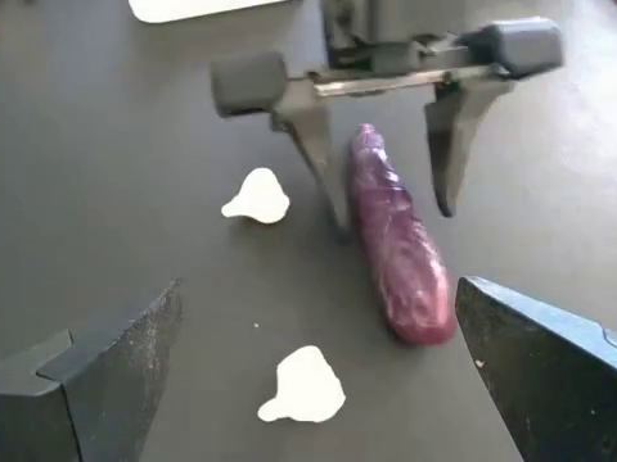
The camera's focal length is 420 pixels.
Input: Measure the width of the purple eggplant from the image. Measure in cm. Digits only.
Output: 3.4
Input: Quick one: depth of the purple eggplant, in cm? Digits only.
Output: 22.7
